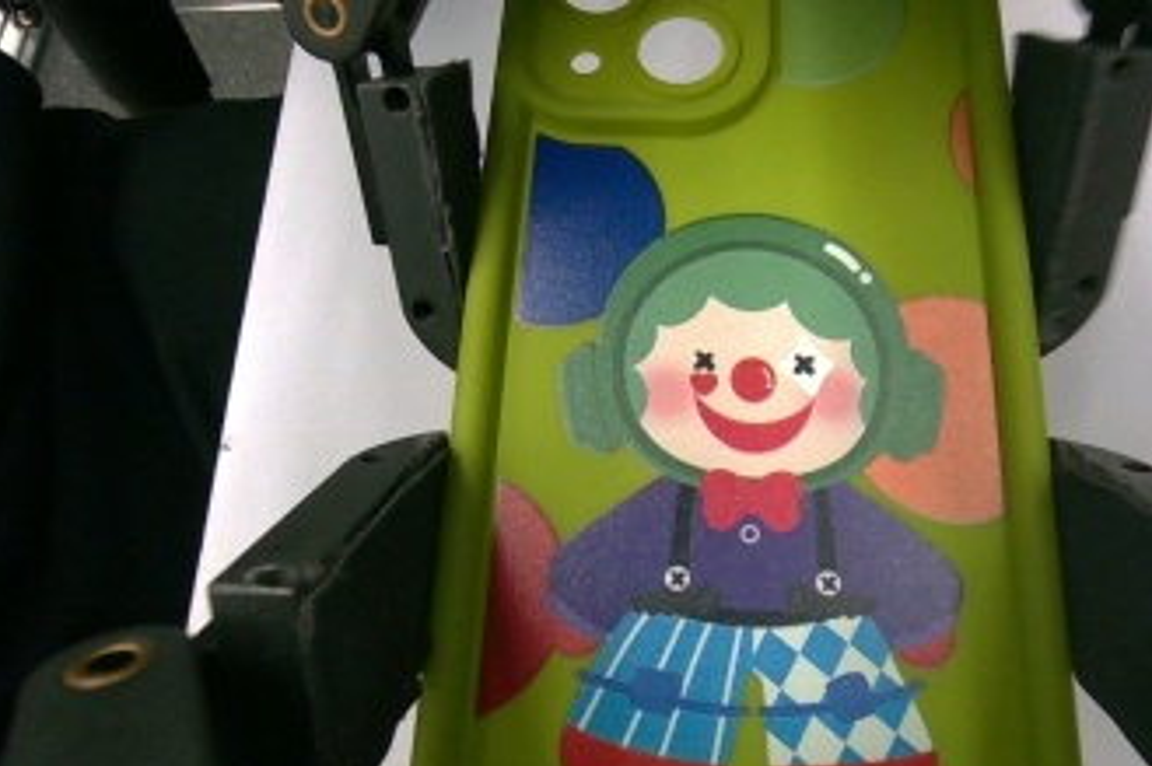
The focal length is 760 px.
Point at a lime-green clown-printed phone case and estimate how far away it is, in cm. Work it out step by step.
Position in the image: (751, 655)
Opposite edges: (456, 419), (1041, 419)
Apparent size = 1041 - 456 = 585 px
True size ≈ 6.8 cm
Depth = focal length · true size / apparent size = 760 · 6.8 / 585 = 8.8 cm
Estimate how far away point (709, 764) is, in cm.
8.2
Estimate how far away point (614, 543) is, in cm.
8.8
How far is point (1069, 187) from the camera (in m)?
0.099
